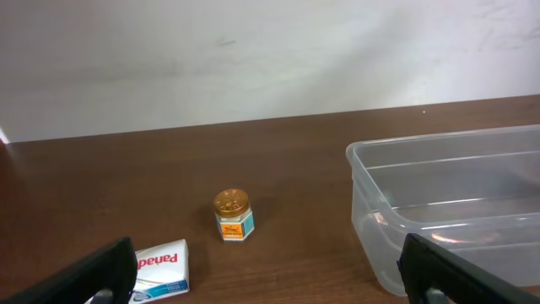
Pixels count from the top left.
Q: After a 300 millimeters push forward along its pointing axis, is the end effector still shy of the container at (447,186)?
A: no
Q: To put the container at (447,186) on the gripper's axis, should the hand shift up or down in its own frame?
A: Move down.
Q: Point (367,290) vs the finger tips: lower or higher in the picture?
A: Point (367,290) is lower in the picture.
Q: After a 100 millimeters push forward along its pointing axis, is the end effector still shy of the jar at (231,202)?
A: yes
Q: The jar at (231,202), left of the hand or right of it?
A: Looks like left.
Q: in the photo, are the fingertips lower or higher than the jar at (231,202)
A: In the photo, the fingertips appear lower than the jar at (231,202).
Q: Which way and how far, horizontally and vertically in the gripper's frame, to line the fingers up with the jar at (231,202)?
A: It's 43 millimeters left and 107 millimeters down in the gripper's frame.
